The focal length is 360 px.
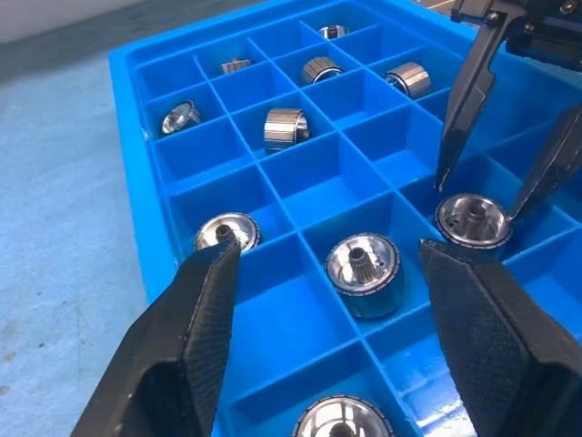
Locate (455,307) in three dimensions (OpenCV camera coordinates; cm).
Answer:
(3.8, 2.0, 8.2)

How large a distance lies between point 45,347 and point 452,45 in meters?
0.30

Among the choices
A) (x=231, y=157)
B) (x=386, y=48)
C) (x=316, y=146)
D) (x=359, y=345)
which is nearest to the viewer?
(x=359, y=345)

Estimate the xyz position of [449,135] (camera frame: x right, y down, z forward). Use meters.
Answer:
(0.076, -0.042, 0.172)

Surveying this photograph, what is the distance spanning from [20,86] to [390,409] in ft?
1.67

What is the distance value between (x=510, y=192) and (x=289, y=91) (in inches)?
5.96

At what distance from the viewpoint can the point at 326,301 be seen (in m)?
0.16

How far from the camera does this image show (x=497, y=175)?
17.9 cm

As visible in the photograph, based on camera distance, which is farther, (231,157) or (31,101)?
(31,101)

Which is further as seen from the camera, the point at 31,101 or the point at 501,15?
the point at 31,101

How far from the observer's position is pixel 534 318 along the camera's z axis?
64 millimetres

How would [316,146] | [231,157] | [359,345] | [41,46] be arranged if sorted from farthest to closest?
[41,46]
[231,157]
[316,146]
[359,345]

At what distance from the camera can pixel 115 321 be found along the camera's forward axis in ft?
0.60

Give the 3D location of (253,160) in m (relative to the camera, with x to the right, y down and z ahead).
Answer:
(-0.023, -0.036, 0.211)

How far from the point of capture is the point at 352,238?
17.0 cm

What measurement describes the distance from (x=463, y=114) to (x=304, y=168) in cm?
9.1

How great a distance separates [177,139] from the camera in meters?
0.23

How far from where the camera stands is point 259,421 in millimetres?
139

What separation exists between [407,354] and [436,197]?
0.09 meters

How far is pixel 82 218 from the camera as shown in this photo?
0.24 metres

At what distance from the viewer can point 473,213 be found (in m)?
0.17

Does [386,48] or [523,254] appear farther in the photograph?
[386,48]

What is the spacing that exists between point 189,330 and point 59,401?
0.14 m
